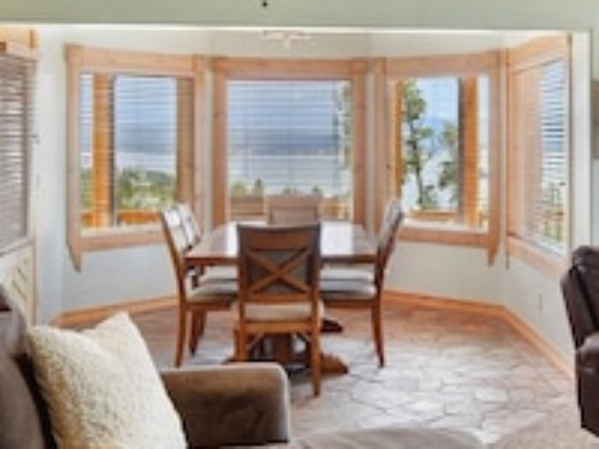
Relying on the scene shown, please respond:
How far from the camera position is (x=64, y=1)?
5807 millimetres

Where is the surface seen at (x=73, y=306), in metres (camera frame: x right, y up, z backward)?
(-1.68, -0.64, -8.54)

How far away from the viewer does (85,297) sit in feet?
28.4

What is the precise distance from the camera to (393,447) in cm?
301

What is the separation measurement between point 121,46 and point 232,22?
133 inches

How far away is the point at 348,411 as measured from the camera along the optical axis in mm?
5667

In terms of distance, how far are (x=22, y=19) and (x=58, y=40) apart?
2708mm

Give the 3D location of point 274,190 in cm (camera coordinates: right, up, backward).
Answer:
(-19, 29, -966)

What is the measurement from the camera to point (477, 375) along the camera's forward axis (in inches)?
256

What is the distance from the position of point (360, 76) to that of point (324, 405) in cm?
437

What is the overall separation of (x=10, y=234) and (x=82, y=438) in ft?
15.6

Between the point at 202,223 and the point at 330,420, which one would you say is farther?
the point at 202,223

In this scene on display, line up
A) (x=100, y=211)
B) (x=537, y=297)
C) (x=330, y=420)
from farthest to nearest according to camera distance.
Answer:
1. (x=100, y=211)
2. (x=537, y=297)
3. (x=330, y=420)

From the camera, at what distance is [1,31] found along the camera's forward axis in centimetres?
725

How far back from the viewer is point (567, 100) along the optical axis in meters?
6.07

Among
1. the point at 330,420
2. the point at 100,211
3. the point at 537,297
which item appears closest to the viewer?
the point at 330,420

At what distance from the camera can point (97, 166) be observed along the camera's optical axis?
29.4ft

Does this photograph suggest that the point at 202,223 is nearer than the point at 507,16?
No

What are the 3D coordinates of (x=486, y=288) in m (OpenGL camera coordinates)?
(1.53, -0.52, -8.72)

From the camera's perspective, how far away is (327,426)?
536 cm

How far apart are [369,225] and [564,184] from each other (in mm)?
3190

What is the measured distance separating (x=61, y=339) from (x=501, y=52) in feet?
20.7

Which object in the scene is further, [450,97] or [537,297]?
[450,97]
